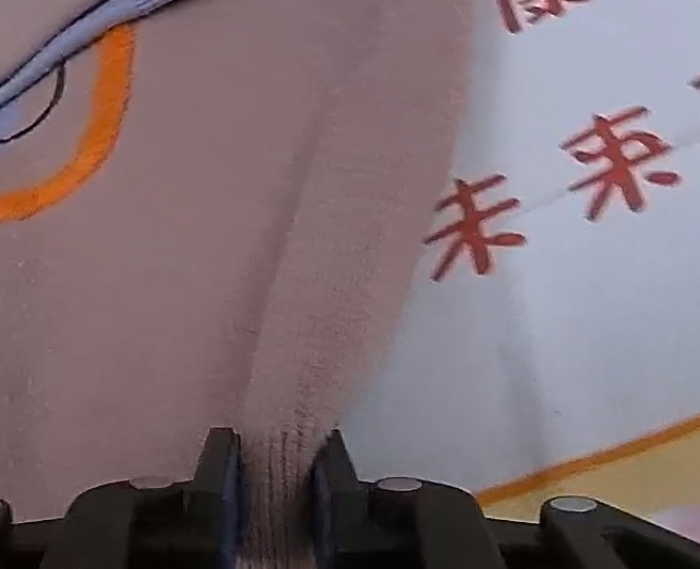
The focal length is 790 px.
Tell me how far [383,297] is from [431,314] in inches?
0.49

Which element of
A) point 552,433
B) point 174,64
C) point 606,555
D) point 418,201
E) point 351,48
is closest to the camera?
point 606,555

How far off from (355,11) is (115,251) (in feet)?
0.30

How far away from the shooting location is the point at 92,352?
19.3cm

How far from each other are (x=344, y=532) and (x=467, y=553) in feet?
0.06

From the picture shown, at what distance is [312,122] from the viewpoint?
0.641 feet

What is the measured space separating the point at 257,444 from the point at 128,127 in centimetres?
14.0

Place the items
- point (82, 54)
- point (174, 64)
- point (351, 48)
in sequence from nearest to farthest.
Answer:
point (351, 48) → point (174, 64) → point (82, 54)

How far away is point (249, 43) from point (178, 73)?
1.20 inches

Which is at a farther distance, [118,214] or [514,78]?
[118,214]

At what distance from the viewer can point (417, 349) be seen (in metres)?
0.17

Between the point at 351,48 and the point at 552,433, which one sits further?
the point at 351,48

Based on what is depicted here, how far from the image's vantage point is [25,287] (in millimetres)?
217

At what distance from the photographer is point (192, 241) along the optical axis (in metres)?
0.20

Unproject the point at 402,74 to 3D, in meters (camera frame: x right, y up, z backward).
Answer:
(0.013, 0.050, -0.184)

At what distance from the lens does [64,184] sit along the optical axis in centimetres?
25.2

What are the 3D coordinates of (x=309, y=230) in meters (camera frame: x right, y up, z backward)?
(-0.009, 0.012, -0.174)

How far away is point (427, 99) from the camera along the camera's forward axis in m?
0.18

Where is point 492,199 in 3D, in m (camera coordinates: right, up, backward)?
(0.033, 0.019, -0.180)

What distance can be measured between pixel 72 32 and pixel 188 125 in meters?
0.11

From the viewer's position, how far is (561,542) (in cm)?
8.4

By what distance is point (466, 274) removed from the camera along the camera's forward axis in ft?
0.57

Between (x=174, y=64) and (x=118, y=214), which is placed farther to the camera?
(x=174, y=64)
